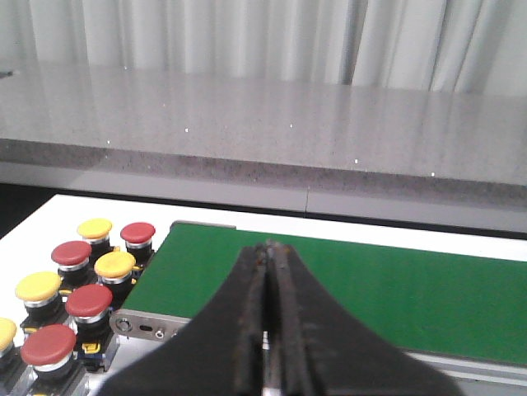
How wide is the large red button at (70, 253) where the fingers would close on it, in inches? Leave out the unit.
1.5
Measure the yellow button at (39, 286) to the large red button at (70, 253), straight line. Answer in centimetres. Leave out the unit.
5.1
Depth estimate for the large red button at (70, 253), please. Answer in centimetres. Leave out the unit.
41.5
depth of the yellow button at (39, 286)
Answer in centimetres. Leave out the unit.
37.0
